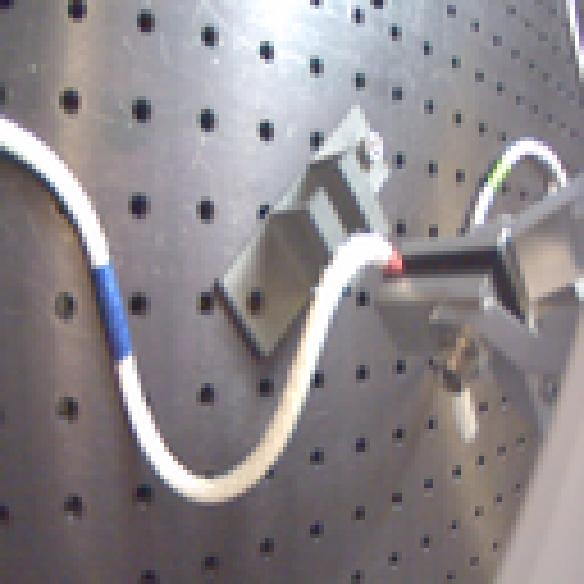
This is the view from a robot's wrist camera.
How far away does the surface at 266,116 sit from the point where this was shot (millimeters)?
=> 175 mm
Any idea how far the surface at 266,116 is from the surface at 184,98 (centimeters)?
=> 3.3 cm
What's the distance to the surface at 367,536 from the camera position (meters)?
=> 0.209 m
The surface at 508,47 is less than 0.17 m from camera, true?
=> no
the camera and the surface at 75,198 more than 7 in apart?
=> no
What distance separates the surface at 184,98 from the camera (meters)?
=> 0.157 m
